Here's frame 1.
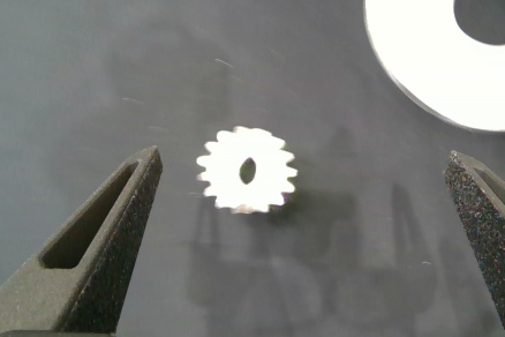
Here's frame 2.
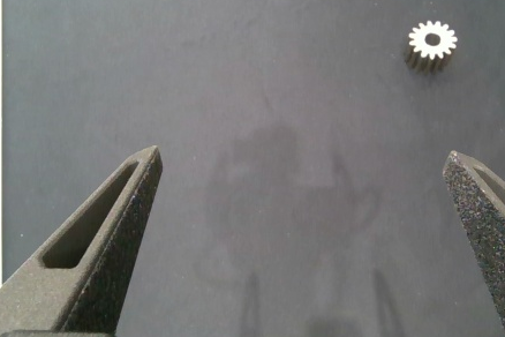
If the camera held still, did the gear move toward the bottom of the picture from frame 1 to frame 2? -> No.
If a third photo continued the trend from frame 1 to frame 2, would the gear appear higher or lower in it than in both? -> Higher.
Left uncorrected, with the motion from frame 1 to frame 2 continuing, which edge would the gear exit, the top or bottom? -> Top.
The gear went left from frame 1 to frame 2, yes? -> No.
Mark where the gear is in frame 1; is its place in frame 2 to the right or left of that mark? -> Right.
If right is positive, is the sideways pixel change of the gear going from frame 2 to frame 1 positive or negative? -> Negative.
